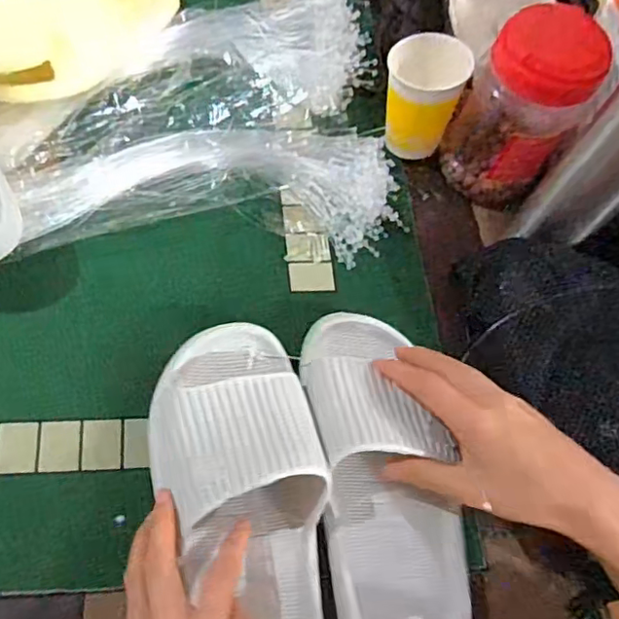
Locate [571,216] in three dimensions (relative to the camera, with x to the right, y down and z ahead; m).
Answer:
(0.207, -0.070, 0.498)

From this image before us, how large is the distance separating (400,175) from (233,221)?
0.167 metres

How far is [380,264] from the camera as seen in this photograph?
20.41 inches

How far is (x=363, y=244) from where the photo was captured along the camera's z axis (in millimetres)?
519

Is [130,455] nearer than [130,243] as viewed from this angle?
Yes

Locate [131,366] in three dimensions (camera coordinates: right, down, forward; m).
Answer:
(-0.144, 0.047, 0.441)

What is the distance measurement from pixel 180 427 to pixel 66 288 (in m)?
0.180

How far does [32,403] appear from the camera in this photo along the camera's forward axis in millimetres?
411

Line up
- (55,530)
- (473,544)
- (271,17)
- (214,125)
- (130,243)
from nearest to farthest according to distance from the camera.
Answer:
(55,530), (473,544), (130,243), (214,125), (271,17)

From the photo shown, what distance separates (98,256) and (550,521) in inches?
15.43

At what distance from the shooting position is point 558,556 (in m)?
0.406

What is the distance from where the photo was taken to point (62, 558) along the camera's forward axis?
360 mm

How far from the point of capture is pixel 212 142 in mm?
533

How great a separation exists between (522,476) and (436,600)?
10.7 centimetres

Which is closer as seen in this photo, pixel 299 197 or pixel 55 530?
pixel 55 530

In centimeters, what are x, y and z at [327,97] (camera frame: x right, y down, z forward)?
(1.3, -19.6, 57.8)

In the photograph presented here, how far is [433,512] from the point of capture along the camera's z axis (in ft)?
1.301

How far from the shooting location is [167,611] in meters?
0.309

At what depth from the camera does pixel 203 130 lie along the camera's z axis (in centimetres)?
53.3

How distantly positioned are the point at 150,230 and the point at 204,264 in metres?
0.056

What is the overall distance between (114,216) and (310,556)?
32.5cm

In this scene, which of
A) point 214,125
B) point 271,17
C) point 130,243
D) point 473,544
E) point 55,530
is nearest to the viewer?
point 55,530

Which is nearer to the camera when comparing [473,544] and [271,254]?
[473,544]
